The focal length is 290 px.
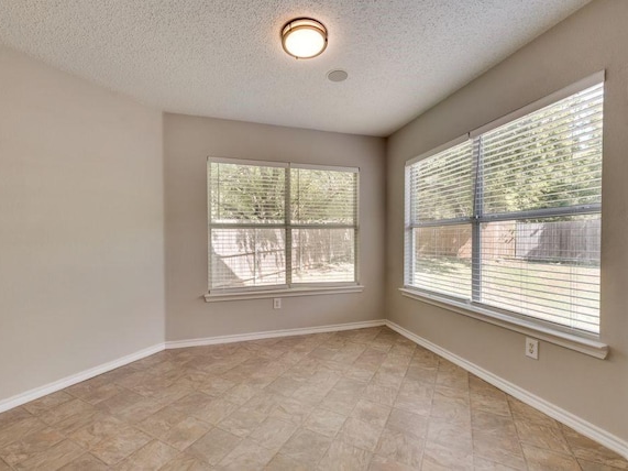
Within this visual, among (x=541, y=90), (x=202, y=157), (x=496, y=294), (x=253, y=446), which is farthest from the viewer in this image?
(x=202, y=157)

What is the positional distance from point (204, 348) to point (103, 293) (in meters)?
1.13

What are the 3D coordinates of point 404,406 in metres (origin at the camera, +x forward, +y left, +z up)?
(2.08, -0.64, -1.21)

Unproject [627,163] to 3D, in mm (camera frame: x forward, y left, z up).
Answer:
(1575, -1664, 382)

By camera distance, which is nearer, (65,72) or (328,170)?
(65,72)

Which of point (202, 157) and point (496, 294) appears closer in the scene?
point (496, 294)

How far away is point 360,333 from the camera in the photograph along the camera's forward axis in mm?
3597

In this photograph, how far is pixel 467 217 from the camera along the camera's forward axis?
8.63ft

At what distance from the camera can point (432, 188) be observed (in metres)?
3.12

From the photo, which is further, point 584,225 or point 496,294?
point 496,294

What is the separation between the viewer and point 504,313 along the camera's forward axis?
2.30 m

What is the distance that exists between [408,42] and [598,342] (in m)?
2.20

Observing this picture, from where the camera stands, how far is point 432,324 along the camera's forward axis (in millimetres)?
3049

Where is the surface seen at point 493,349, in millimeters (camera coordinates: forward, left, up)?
(2356, -1430, -910)

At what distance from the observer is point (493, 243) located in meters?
2.40

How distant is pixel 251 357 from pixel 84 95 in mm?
2799

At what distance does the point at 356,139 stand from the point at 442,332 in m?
2.50

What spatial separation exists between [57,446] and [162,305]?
59.7 inches

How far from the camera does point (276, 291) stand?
11.4ft

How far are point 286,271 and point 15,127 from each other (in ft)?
8.62

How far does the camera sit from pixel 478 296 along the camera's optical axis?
8.33 ft

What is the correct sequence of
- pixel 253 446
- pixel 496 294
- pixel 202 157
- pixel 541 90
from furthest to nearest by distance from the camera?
pixel 202 157, pixel 496 294, pixel 541 90, pixel 253 446

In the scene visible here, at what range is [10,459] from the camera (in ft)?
5.22
